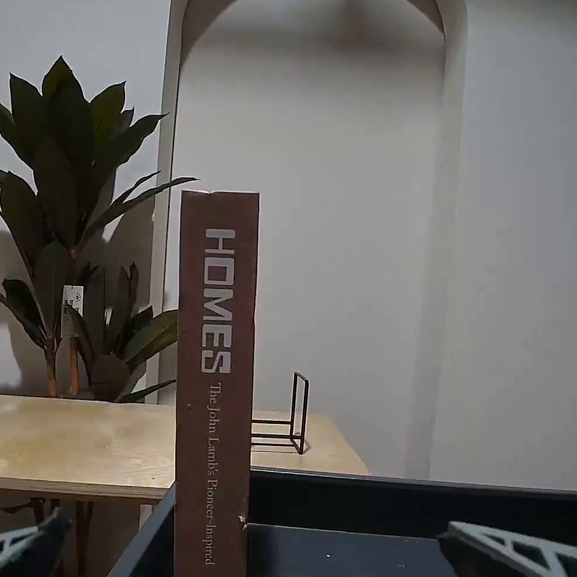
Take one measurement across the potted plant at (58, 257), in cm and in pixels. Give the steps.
Physical span ≈ 70.5 cm
Endpoints: (46, 378), (78, 81)
Span in the image = √((78 - 46)² + (378 - 81)²) = 299 px
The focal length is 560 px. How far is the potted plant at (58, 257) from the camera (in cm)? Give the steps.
Depth = focal length × physical span / span in the image = 560 × 70.5 / 299 = 132.0 cm
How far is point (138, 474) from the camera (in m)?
0.892
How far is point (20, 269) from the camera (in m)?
1.485
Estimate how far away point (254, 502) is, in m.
0.538
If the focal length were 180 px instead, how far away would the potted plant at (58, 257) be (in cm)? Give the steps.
Depth = focal length × physical span / span in the image = 180 × 70.5 / 299 = 42.4 cm
